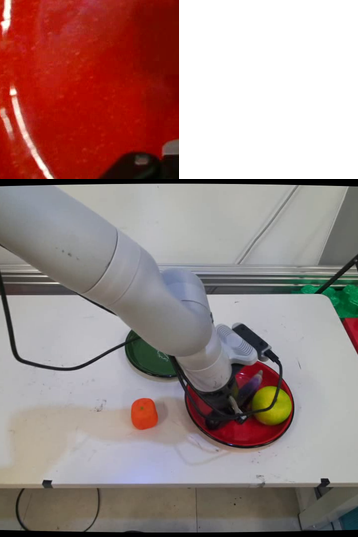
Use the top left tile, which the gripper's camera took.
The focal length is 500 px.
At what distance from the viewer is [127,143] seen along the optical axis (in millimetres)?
220

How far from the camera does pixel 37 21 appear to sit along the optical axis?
225 millimetres

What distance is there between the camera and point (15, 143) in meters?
0.224

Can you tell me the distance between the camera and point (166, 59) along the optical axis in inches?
8.61

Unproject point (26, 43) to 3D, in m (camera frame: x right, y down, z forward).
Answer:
(-0.027, -0.021, 0.226)

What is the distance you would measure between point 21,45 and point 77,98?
0.034 meters

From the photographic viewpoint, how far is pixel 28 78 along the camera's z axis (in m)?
0.226

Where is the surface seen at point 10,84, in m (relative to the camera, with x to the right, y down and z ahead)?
(-0.034, -0.002, 0.225)

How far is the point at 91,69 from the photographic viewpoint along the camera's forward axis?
22.3 cm

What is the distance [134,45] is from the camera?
0.221m

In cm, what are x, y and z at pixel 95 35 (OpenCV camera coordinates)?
(0.3, -2.4, 22.3)

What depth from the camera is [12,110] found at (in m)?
0.225

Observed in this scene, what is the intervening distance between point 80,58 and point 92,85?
0.013 meters

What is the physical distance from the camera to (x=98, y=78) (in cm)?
22.3

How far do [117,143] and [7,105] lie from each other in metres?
0.051

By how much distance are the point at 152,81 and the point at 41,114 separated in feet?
0.165

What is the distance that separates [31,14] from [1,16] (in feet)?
0.041

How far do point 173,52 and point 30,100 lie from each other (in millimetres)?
66
